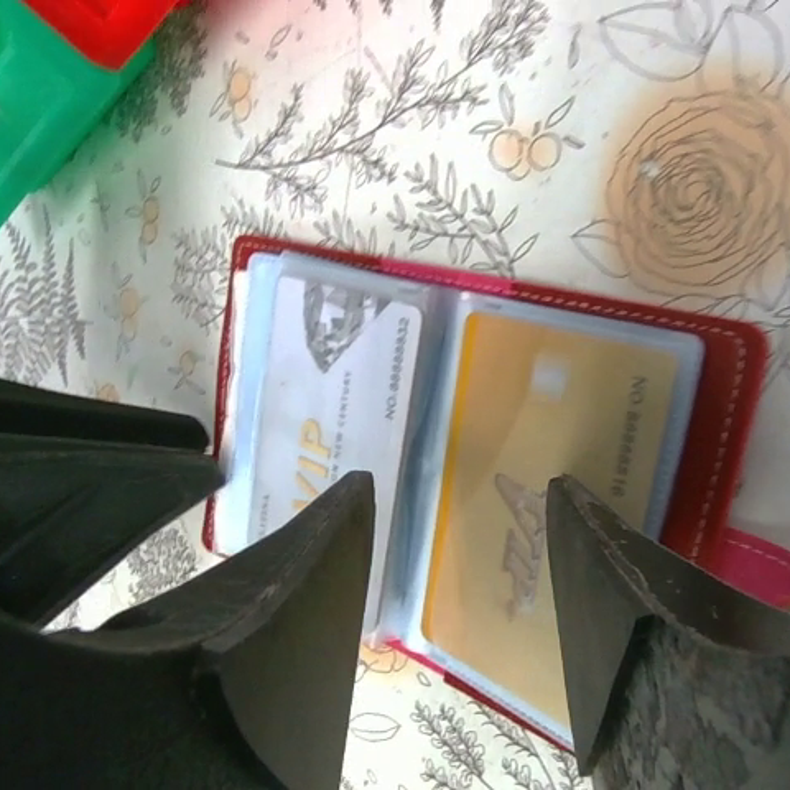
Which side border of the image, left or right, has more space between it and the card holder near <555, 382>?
left
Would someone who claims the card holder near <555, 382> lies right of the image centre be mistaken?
no
